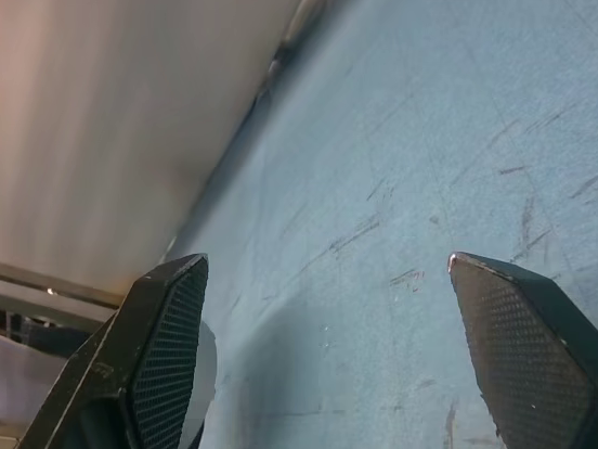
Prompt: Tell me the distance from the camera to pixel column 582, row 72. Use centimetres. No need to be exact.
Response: 14 cm.

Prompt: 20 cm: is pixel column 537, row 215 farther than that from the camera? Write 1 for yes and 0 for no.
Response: 0

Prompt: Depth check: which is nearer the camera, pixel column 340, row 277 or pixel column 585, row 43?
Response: Pixel column 585, row 43.

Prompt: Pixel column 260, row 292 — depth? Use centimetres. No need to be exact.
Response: 32 cm.

